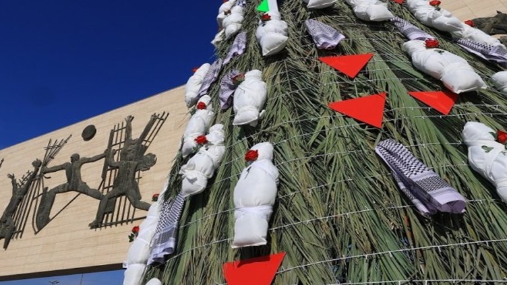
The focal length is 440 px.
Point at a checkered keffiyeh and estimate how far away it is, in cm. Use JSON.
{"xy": [419, 180], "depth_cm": 150.3}
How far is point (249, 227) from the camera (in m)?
1.604
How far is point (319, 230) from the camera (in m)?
1.618
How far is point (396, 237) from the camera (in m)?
1.519
